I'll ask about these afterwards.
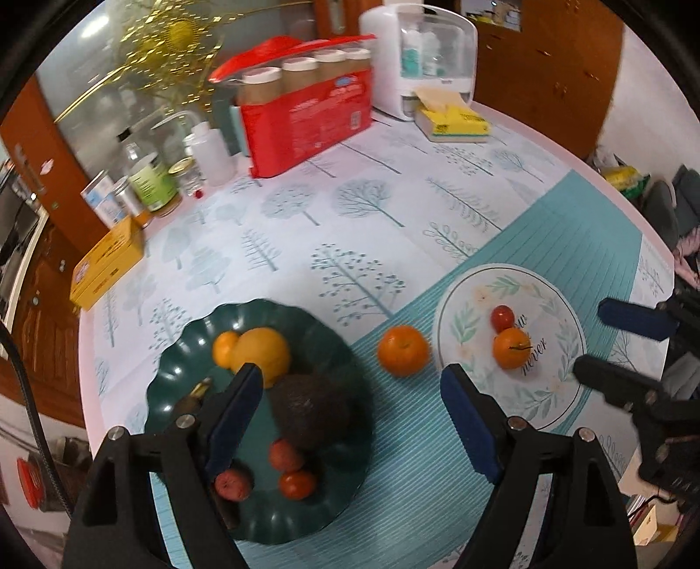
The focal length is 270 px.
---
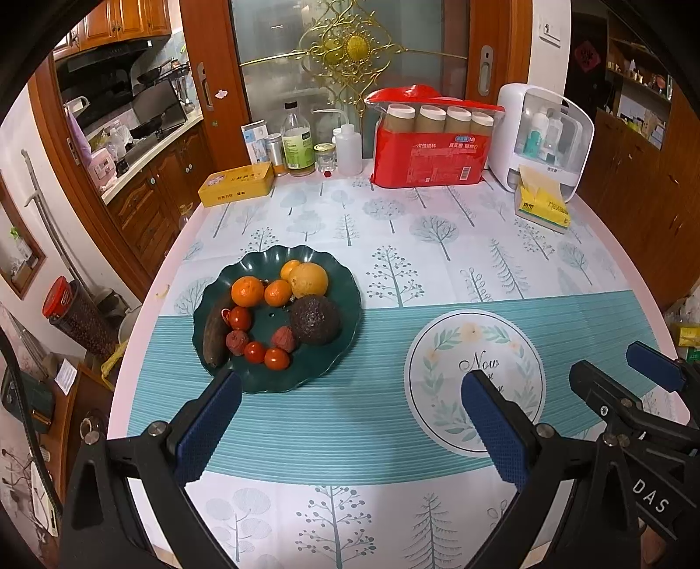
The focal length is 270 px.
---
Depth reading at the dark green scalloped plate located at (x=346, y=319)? The z-distance from the camera to the dark green scalloped plate located at (x=346, y=319) is 34.5 cm.
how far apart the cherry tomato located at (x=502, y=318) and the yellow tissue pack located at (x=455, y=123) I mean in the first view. Measured in 3D, the distance from the cherry tomato located at (x=502, y=318) to the yellow tissue pack located at (x=455, y=123) is 39.6 cm.
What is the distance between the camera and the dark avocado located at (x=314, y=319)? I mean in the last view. Looking through the camera, the dark avocado located at (x=314, y=319) is about 30.1 cm away.
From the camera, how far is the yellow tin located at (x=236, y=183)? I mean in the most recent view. The yellow tin located at (x=236, y=183) is at a depth of 55.1 cm.
